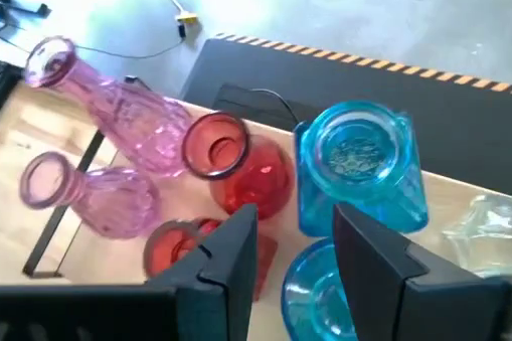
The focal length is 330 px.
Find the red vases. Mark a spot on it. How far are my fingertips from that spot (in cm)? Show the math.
Where the fingertips would meet: at (296, 215), depth ≈ 10.9 cm
Red vases: at (237, 165), depth ≈ 18.4 cm
Forward = object depth - fingertip depth = 18.4 - 10.9 = 7.5 cm
Right of the fingertips ≈ -2.6 cm
Down from the fingertips ≈ -1.5 cm
Straight-line distance = sqrt(forward^2 + right^2 + down^2) = sqrt(7.5^2 + (-2.6)^2 + (-1.5)^2) = 8.1 cm
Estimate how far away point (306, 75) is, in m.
1.436
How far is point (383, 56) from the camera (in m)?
1.399
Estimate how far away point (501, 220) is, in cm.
21.0
